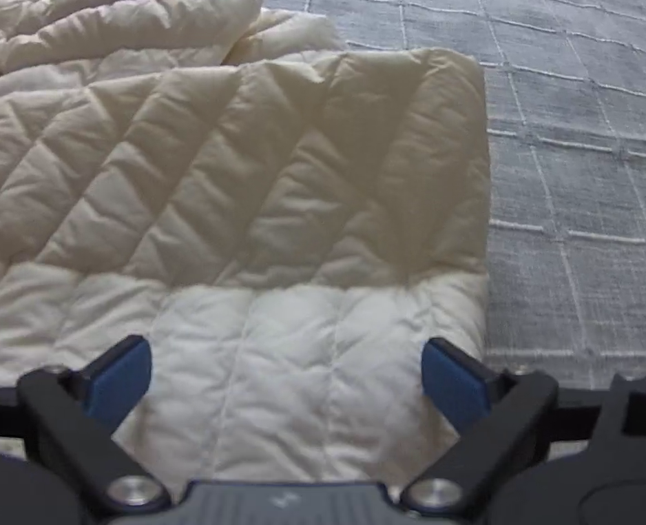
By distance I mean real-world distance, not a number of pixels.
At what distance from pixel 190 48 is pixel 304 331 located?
165mm

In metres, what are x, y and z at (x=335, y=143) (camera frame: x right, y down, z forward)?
(0.006, -0.050, 0.213)

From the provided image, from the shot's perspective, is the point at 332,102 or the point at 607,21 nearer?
the point at 332,102

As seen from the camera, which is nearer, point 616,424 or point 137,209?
point 616,424

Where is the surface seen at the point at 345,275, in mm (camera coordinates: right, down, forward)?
(9, 5, 201)

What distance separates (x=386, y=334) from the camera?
17.8cm

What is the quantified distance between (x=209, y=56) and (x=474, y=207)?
0.519 ft

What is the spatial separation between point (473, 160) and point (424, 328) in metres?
0.08

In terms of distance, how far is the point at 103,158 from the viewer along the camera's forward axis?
0.659ft

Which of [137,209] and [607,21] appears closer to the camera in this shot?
[137,209]

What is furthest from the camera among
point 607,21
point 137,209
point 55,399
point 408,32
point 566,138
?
point 607,21

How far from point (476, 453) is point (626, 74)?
40.6 centimetres

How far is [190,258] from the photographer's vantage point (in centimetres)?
20.0

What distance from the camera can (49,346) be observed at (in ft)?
0.58

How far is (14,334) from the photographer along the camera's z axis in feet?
0.58

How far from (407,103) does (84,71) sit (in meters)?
0.17

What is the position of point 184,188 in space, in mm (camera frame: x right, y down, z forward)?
(-57, -30, 204)

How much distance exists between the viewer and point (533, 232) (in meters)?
0.26

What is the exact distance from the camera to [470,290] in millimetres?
189

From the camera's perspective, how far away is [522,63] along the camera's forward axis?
34.0 centimetres

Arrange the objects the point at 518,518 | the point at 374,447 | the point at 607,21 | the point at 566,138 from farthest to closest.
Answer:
1. the point at 607,21
2. the point at 566,138
3. the point at 374,447
4. the point at 518,518

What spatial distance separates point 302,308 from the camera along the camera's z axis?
0.19 meters

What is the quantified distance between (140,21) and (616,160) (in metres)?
0.31
